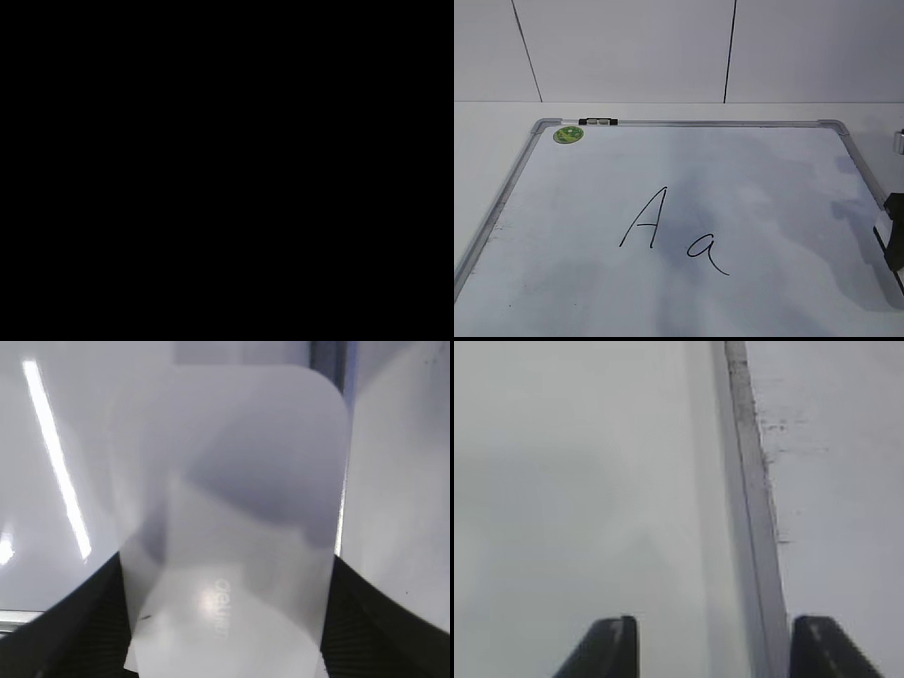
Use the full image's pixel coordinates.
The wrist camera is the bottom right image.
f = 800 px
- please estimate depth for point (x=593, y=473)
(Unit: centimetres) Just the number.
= 39.2
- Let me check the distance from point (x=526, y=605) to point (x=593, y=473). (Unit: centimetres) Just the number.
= 7.6
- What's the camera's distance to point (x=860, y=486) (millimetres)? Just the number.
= 372
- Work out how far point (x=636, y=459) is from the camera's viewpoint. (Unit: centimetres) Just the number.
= 39.6
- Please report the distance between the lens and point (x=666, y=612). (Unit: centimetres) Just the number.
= 34.4
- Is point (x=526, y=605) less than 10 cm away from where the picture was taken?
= No.
